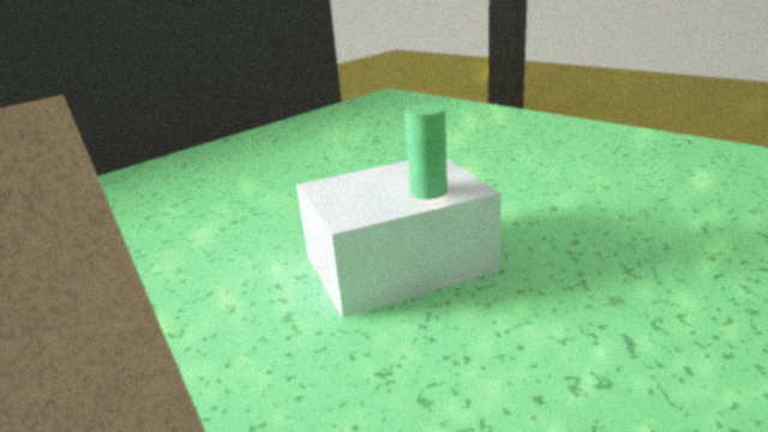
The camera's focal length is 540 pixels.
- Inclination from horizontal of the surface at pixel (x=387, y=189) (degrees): 0
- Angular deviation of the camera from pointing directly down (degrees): 64
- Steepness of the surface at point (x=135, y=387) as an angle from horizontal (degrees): 76
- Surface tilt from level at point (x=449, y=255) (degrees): 90
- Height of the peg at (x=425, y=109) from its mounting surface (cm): 5.2
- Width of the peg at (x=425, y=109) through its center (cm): 2.4
